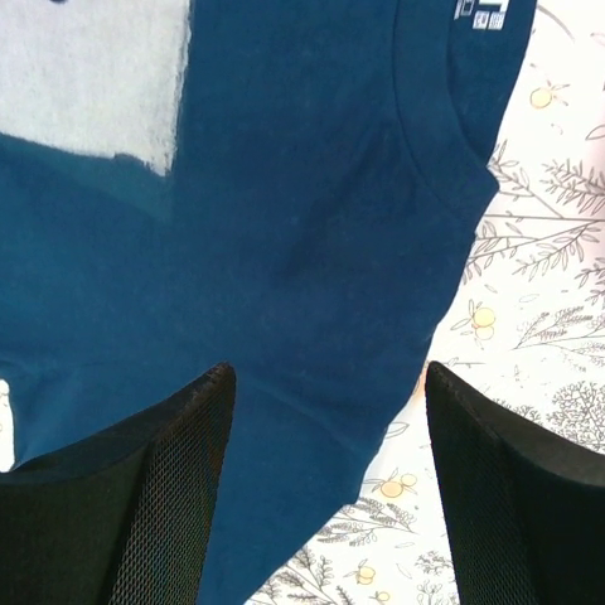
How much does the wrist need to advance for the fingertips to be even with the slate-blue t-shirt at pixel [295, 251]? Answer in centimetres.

8.5 cm

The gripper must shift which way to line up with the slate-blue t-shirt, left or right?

left

